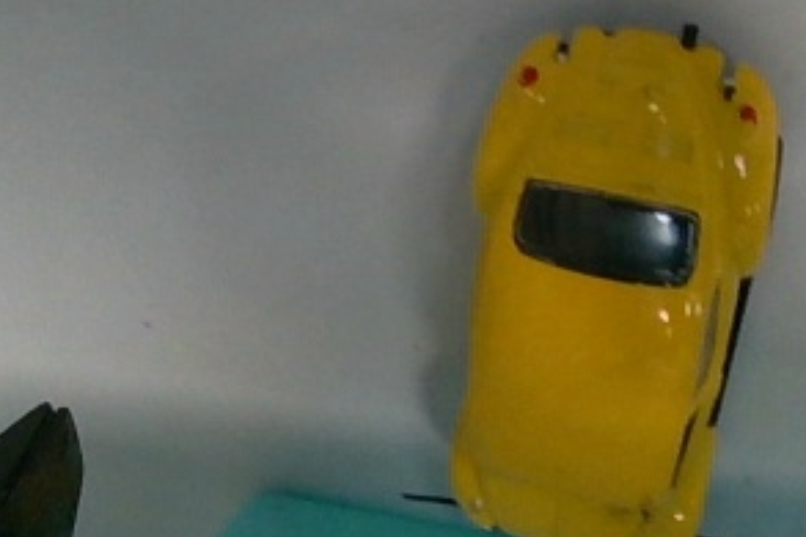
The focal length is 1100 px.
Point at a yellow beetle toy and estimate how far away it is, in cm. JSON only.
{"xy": [623, 293], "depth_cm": 15.4}
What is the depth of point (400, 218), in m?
0.21
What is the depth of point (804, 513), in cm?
21.0
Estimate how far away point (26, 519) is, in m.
0.09
